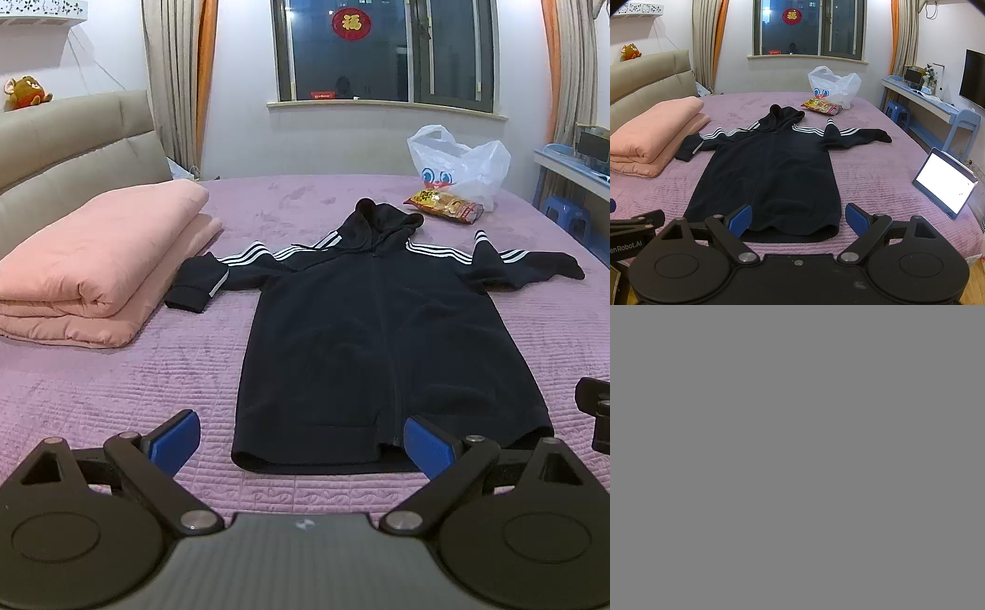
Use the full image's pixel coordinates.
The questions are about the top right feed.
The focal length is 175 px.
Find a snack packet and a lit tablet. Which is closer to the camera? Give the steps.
Snack packet: pixel (821, 106), depth ≈ 113.3 cm
Lit tablet: pixel (944, 183), depth ≈ 48.3 cm
Compare the depths: 48.3 < 113.3
Closer: lit tablet
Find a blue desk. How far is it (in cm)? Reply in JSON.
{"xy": [933, 103], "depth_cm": 118.3}
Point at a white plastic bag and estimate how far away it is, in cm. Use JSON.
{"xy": [833, 86], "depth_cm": 132.9}
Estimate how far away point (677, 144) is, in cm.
71.0
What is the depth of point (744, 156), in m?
0.694
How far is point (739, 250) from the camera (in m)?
0.060
